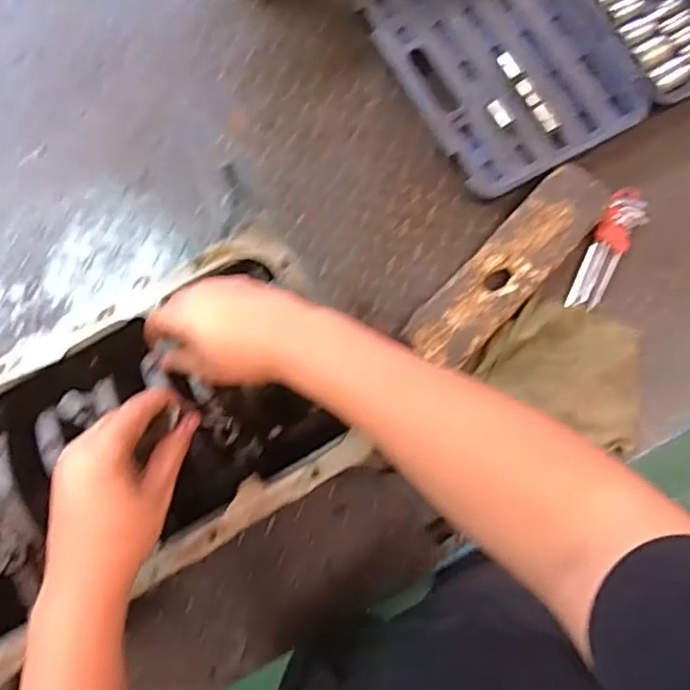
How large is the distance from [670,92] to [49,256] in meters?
0.90

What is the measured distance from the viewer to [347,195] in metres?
0.83

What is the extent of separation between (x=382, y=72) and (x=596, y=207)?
1.192 ft

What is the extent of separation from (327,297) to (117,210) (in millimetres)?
328

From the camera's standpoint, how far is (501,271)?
0.78m

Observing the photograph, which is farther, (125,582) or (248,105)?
(248,105)

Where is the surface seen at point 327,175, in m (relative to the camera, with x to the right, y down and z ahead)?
(-0.024, -0.240, 0.839)

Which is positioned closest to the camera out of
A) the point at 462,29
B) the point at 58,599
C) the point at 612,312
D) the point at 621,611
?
the point at 621,611

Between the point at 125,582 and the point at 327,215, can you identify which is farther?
the point at 327,215

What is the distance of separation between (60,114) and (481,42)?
0.62 meters

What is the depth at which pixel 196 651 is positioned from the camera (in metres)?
0.73

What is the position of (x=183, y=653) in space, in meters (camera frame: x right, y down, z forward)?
(-0.185, 0.358, 0.732)

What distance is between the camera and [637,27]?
31.75 inches

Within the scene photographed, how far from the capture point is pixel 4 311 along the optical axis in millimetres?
842

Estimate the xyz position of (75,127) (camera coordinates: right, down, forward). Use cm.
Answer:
(-38.7, -31.4, 87.5)

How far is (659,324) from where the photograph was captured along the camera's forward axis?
750 millimetres

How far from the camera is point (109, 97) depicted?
0.87 metres

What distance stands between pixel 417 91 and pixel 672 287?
433 mm

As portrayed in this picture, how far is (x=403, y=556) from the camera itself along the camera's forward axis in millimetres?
728

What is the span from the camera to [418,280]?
31.45 inches

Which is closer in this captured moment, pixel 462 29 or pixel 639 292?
pixel 639 292

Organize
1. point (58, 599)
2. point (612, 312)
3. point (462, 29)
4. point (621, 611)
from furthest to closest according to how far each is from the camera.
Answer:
point (462, 29) → point (612, 312) → point (58, 599) → point (621, 611)

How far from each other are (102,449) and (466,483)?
227 millimetres
